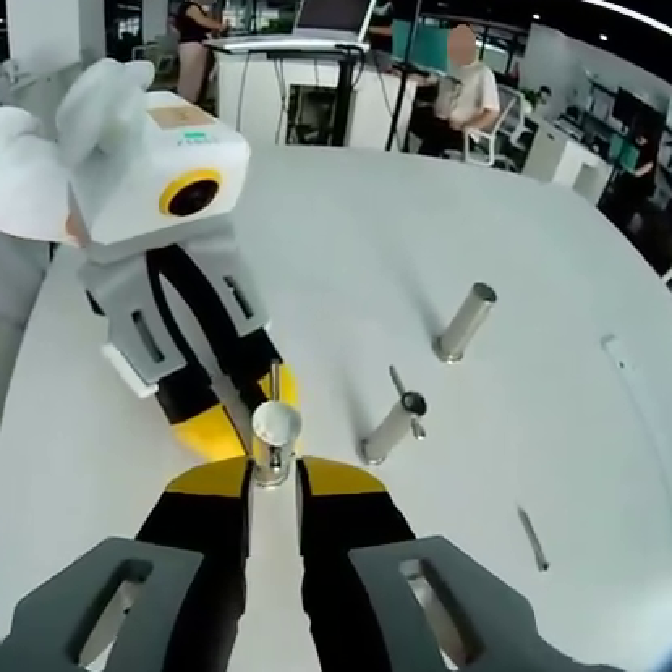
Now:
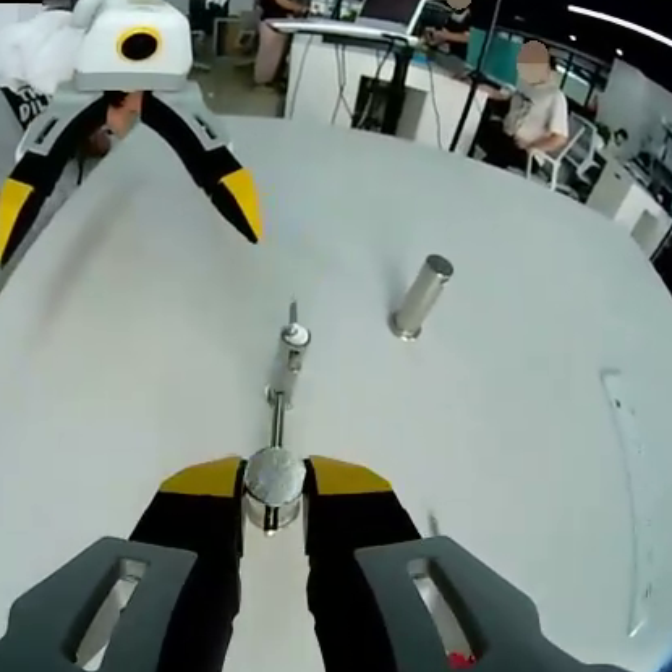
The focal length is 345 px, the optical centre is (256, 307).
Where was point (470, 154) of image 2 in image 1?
[407, 144]
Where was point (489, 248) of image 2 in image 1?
[483, 249]
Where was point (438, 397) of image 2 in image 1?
[492, 409]
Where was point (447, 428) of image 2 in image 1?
[507, 433]
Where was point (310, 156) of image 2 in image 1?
[292, 183]
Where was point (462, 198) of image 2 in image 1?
[443, 202]
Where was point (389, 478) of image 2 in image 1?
[478, 494]
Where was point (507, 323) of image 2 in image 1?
[521, 320]
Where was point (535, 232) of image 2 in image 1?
[512, 221]
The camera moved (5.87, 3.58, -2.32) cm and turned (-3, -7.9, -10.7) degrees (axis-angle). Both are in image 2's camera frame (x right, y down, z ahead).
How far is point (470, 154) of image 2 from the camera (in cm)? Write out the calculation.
Same point in image 1: (407, 144)
Lens distortion: too large to triangulate
Estimated depth ≈ 169.9 cm
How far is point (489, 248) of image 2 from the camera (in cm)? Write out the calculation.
Same point in image 1: (483, 249)
Lens distortion: too large to triangulate
Estimated depth ≈ 31.4 cm
